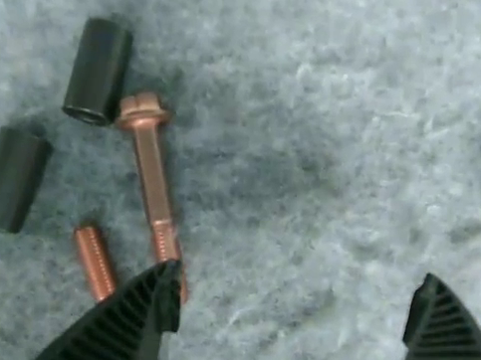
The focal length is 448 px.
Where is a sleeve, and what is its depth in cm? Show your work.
Pixel: (100, 70)
Edges: (87, 123), (112, 20)
Size in the image = √((112 − 87)² + (123 − 20)²) = 106 px
Real size ≈ 3.7 cm
Depth = focal length × real size / size in the image = 448 × 3.7 / 106 = 15.6 cm
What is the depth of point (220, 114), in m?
0.17
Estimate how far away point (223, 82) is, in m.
0.17
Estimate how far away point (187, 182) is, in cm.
16.3
